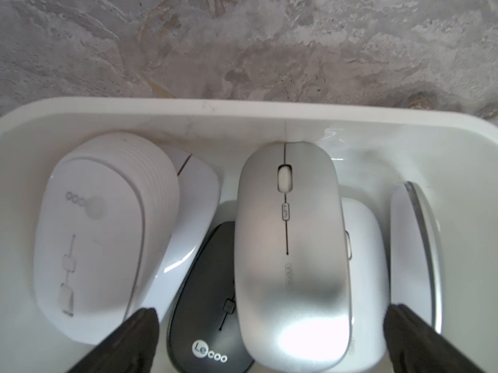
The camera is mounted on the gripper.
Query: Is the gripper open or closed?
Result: The gripper is open, with its two fingers apart.
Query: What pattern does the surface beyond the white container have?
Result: The surface has a mottled, marble-like grey pattern.
Query: Where does the black Lecoo mouse near 208,330 sit relative to the end effector, in its frame, along all three axes (centimeters)? Number only. Positive means right and down and forward.
Result: (-3.5, 4.4, 2.2)
Query: What left/right and up/down correction puts the white ribbed mouse near 98,240 dead ahead of the jaws (centimeters)? Number only. Positive means right and down.
Result: (-7.2, -1.9)
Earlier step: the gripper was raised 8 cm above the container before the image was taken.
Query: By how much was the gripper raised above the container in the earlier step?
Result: The gripper was raised 8 cm above the container.
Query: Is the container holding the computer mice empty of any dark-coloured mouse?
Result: No, the container includes a dark-coloured mouse.
